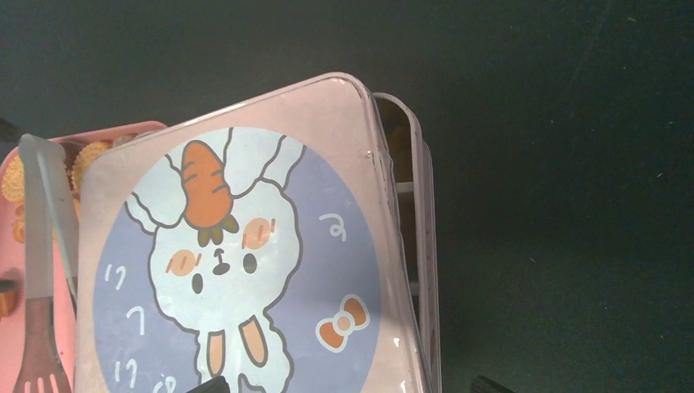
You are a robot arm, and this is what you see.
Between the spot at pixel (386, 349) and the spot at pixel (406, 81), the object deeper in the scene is the spot at pixel (406, 81).
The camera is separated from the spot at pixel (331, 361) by 143 mm.
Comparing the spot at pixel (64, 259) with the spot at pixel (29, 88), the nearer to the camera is the spot at pixel (64, 259).
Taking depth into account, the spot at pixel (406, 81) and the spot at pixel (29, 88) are 393 mm apart.
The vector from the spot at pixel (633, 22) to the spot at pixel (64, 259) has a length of 385 mm.
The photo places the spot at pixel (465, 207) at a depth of 199 mm.
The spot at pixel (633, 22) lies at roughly 186 mm from the camera.
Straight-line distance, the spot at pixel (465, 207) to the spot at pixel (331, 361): 111 mm.
